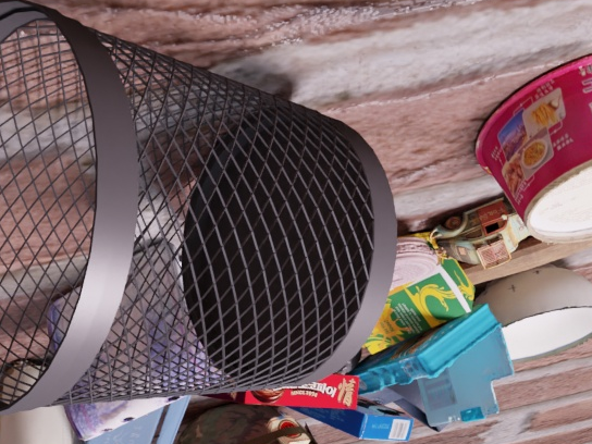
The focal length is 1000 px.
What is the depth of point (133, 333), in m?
0.828
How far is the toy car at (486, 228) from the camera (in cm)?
89.4
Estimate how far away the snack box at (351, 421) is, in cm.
119.6
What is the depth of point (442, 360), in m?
1.008
